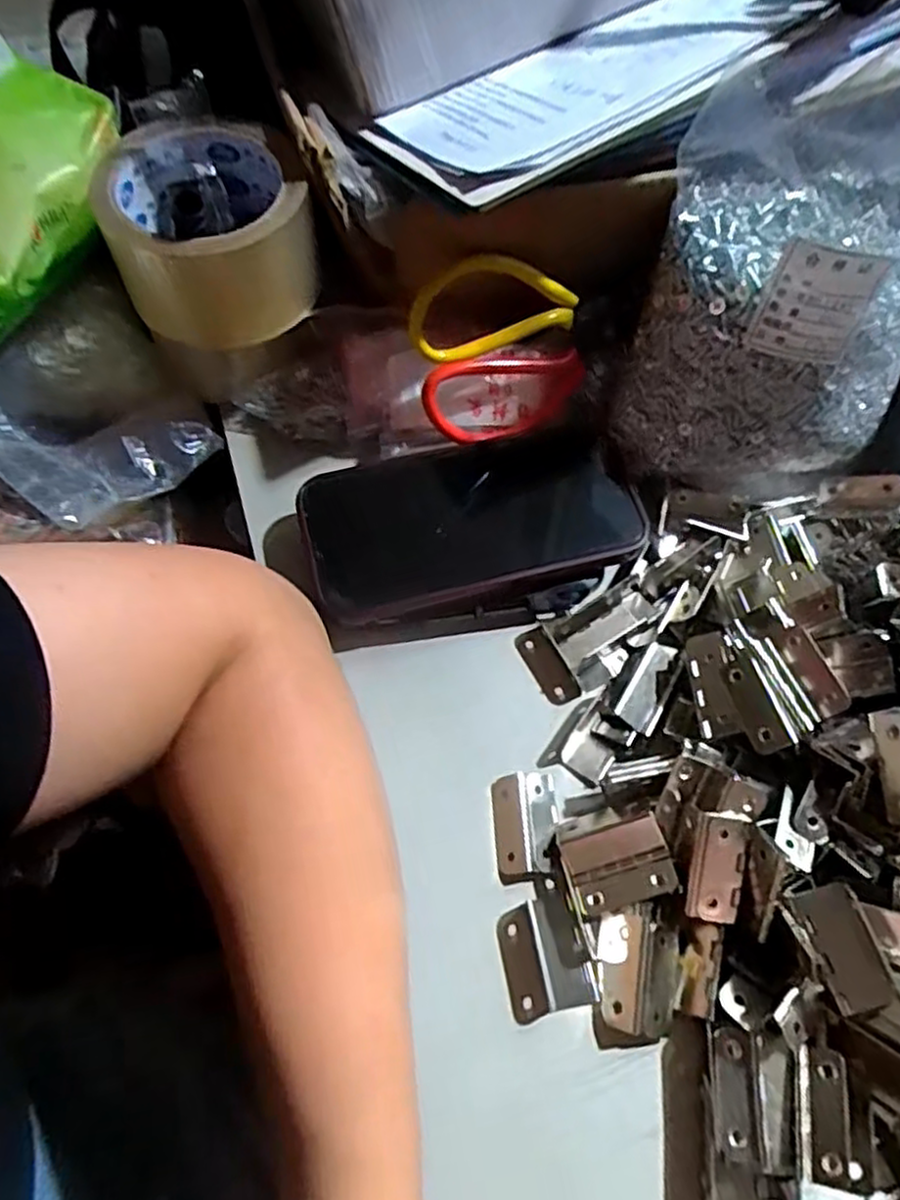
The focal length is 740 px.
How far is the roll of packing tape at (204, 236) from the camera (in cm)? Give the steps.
Edges: (204, 119), (204, 351)
Real span ≈ 11.2 cm
Apparent span = 351 - 119 = 232 px
Distance from the camera = focal length · real span / apparent span = 740 · 11.2 / 232 = 35.7 cm
